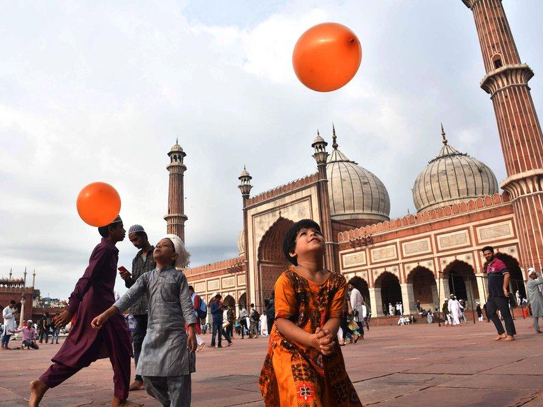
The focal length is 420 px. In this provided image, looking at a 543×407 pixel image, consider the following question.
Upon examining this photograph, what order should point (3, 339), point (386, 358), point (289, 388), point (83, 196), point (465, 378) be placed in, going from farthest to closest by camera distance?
point (3, 339) → point (386, 358) → point (83, 196) → point (465, 378) → point (289, 388)

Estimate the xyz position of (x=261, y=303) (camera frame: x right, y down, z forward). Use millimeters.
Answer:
(-591, 6100, 25368)

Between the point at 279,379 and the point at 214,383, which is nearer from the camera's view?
the point at 279,379

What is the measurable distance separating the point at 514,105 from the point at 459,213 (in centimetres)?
504

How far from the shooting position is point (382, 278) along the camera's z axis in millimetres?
23526

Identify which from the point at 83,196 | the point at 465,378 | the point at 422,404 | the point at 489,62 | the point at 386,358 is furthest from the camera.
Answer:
the point at 489,62

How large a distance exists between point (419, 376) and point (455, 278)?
20.4 m

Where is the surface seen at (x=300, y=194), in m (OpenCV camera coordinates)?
(1.67, -0.54, 24.56)

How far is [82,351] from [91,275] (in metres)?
0.52

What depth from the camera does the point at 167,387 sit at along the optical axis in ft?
7.40

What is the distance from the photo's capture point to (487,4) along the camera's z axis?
59.7 feet

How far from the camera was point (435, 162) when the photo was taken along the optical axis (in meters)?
28.3

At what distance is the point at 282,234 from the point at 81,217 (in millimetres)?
23212

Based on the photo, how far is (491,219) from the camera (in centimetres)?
1810

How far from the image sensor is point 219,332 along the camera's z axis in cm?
947

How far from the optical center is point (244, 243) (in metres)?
27.3

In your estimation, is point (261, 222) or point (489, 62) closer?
point (489, 62)

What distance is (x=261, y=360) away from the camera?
5420 millimetres

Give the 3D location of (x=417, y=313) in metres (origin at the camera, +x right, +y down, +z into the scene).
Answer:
(6.89, 5.23, 19.97)

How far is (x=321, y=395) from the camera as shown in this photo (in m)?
1.59

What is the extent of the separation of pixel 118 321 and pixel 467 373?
8.72 feet

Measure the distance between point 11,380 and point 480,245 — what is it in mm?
18459

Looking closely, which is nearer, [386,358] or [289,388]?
[289,388]
